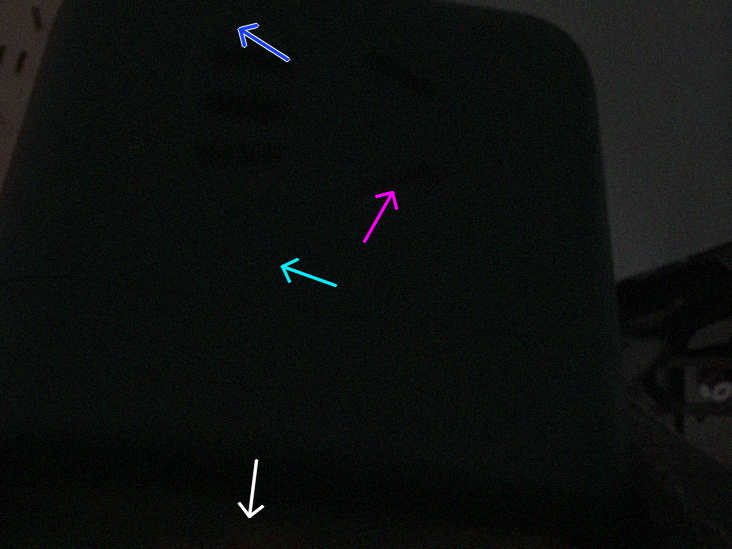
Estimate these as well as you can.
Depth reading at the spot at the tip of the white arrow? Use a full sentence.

The depth of the spot at the tip of the white arrow is 9.6 cm.

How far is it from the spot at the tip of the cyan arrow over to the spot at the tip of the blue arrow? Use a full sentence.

Between the spot at the tip of the cyan arrow and the spot at the tip of the blue arrow, the distance is 2.8 cm.

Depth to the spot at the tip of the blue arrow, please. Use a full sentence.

The depth of the spot at the tip of the blue arrow is 11.7 cm.

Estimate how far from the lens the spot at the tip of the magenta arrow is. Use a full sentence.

The scene depth at the spot at the tip of the magenta arrow is 10.8 cm.

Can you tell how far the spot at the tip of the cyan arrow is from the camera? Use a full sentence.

The z-distance from the camera to the spot at the tip of the cyan arrow is 10.2 cm.

